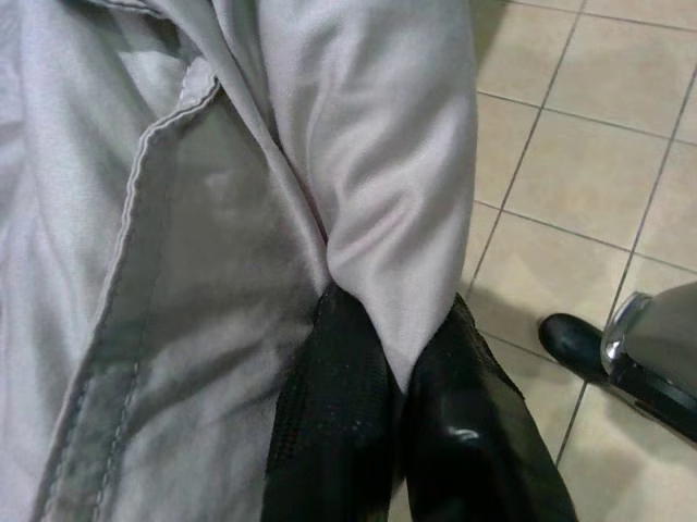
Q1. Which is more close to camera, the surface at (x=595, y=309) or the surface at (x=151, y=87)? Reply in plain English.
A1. The surface at (x=151, y=87), I think.

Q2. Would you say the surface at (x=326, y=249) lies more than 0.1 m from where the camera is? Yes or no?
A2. No.

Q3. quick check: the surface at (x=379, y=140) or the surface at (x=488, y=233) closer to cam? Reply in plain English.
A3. It's the surface at (x=379, y=140).

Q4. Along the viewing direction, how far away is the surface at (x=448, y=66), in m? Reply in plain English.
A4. Depth: 0.07 m.

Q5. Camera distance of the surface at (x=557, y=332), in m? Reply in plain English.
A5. About 0.64 m.

